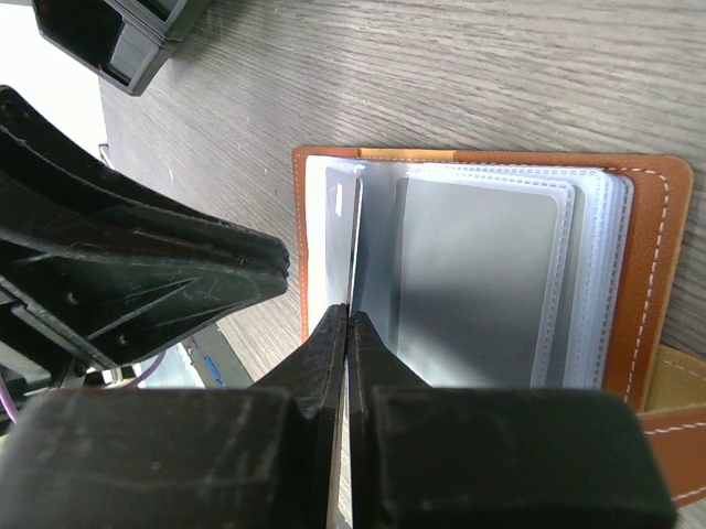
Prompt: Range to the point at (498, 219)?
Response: Around 11.2 cm.

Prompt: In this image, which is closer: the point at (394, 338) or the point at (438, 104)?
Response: The point at (438, 104).

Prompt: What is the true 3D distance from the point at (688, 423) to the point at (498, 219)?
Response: Around 5.9 cm.

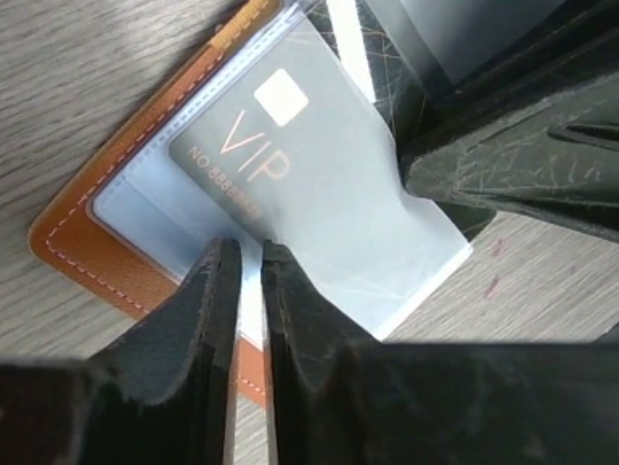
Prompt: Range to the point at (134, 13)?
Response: Around 12.1 cm.

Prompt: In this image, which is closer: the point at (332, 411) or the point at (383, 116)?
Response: The point at (332, 411).

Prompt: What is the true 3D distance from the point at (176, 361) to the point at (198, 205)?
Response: Around 6.8 cm.

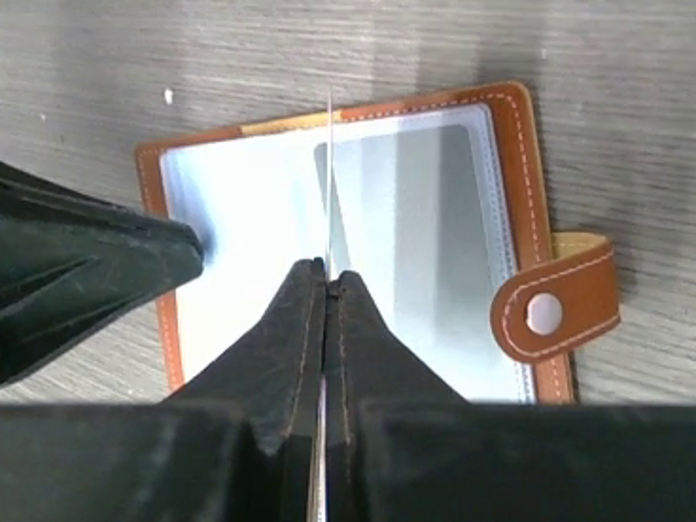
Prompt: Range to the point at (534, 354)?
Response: Around 17.0 cm.

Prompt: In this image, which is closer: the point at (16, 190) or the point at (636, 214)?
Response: The point at (636, 214).

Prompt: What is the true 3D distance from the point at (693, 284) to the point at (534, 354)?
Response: Around 4.6 cm.

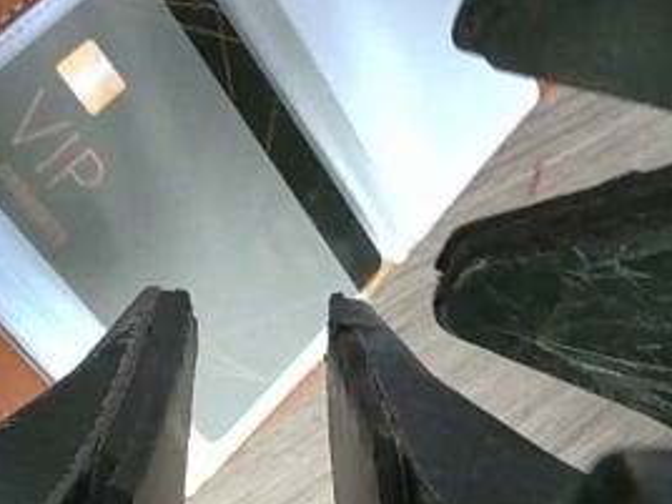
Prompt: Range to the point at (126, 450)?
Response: Around 8.7 cm.

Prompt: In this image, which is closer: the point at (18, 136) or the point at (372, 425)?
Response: The point at (372, 425).

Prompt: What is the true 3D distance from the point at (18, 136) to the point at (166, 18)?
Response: Around 3.5 cm.

